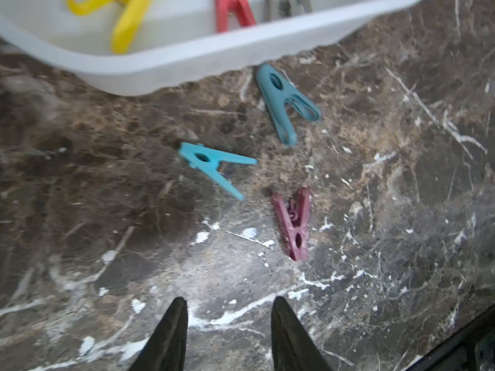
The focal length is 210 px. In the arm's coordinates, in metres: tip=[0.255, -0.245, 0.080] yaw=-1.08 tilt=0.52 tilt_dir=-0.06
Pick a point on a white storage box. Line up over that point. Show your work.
White storage box: pixel (177, 52)
Spot straight below the gripper: (202, 258)
Error right in the picture ≈ -0.021 m
Error up in the picture ≈ 0.102 m
Picture right, in the arm's axes = (cos(yaw), sin(yaw)) = (cos(-1.08), sin(-1.08)) = (0.471, -0.882)
Picture up, in the arm's axes = (-sin(yaw), cos(yaw)) = (0.882, 0.471)
Move = error right × picture right + error up × picture up = -0.021 × (0.471, -0.882) + 0.102 × (0.882, 0.471) = (0.080, 0.067) m
Target = tip + move = (0.255, -0.245) + (0.080, 0.067) = (0.335, -0.178) m
Length of the move = √(0.080² + 0.067²) = 0.104 m
Lined up before moving (within 0.02 m)? 0.104 ≥ 0.02, so no
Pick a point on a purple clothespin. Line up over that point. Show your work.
Purple clothespin: pixel (293, 218)
Spot straight below the gripper: (202, 258)
Error right in the picture ≈ 0.073 m
Error up in the picture ≈ 0.026 m
Picture right, in the arm's axes = (cos(yaw), sin(yaw)) = (cos(-1.08), sin(-1.08)) = (0.471, -0.882)
Picture up, in the arm's axes = (-sin(yaw), cos(yaw)) = (0.882, 0.471)
Move = error right × picture right + error up × picture up = 0.073 × (0.471, -0.882) + 0.026 × (0.882, 0.471) = (0.057, -0.052) m
Target = tip + move = (0.255, -0.245) + (0.057, -0.052) = (0.312, -0.297) m
Length of the move = √(0.057² + (-0.052)²) = 0.077 m
Lined up before moving (within 0.02 m)? 0.077 ≥ 0.02, so no
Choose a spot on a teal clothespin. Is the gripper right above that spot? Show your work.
Teal clothespin: pixel (280, 94)
Spot straight below the gripper: (202, 258)
Error right in the picture ≈ 0.055 m
Error up in the picture ≈ 0.113 m
Picture right, in the arm's axes = (cos(yaw), sin(yaw)) = (cos(-1.08), sin(-1.08)) = (0.471, -0.882)
Picture up, in the arm's axes = (-sin(yaw), cos(yaw)) = (0.882, 0.471)
Move = error right × picture right + error up × picture up = 0.055 × (0.471, -0.882) + 0.113 × (0.882, 0.471) = (0.126, 0.005) m
Target = tip + move = (0.255, -0.245) + (0.126, 0.005) = (0.381, -0.240) m
Length of the move = √(0.126² + 0.005²) = 0.126 m
Lined up (within 0.02 m)? 0.126 ≥ 0.02, so no
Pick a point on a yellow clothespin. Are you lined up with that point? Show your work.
Yellow clothespin: pixel (128, 22)
Spot straight below the gripper: (202, 258)
Error right in the picture ≈ -0.046 m
Error up in the picture ≈ 0.139 m
Picture right, in the arm's axes = (cos(yaw), sin(yaw)) = (cos(-1.08), sin(-1.08)) = (0.471, -0.882)
Picture up, in the arm's axes = (-sin(yaw), cos(yaw)) = (0.882, 0.471)
Move = error right × picture right + error up × picture up = -0.046 × (0.471, -0.882) + 0.139 × (0.882, 0.471) = (0.101, 0.106) m
Target = tip + move = (0.255, -0.245) + (0.101, 0.106) = (0.356, -0.139) m
Length of the move = √(0.101² + 0.106²) = 0.146 m
Lined up (within 0.02 m)? 0.146 ≥ 0.02, so no
